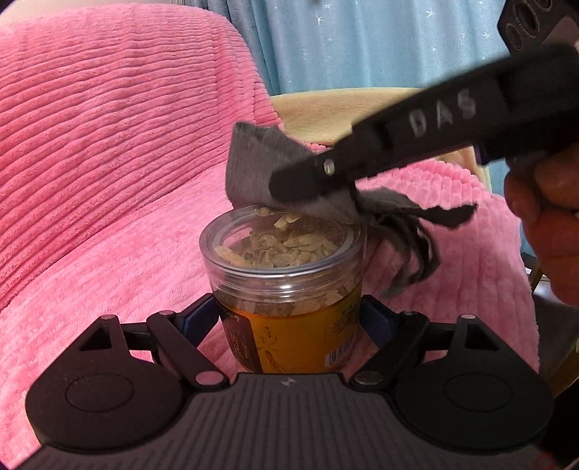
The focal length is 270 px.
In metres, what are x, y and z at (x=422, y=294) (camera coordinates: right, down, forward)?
(0.115, 0.044, 0.211)

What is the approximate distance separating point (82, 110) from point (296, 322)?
38.7 centimetres

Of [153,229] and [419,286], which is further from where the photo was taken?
[153,229]

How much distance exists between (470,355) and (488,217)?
32.5 cm

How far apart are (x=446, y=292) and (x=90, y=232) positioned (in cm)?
44.0

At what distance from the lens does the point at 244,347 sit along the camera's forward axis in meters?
0.124

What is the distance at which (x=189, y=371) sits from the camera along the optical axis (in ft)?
0.215

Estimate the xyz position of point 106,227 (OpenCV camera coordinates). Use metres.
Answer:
(-0.267, -0.021, 0.351)

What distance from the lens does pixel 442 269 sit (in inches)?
9.13

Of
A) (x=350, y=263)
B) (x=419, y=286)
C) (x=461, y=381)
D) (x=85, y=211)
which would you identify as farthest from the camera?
(x=85, y=211)

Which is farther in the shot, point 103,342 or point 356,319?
point 356,319

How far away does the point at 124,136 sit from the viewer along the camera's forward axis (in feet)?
1.122

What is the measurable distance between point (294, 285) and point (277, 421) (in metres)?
0.060

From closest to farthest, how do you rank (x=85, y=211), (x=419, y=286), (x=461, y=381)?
(x=461, y=381), (x=419, y=286), (x=85, y=211)

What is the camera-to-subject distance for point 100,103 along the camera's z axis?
11.46 inches

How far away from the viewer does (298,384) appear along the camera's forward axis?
0.200 feet

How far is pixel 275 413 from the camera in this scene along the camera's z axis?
5.1 cm

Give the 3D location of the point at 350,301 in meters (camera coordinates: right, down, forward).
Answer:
(0.028, 0.026, 0.119)

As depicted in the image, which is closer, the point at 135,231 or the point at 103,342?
the point at 103,342

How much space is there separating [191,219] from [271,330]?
0.320m

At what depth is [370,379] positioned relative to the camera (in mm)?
62

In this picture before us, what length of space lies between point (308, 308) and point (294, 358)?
0.028 meters

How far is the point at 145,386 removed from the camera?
0.055m
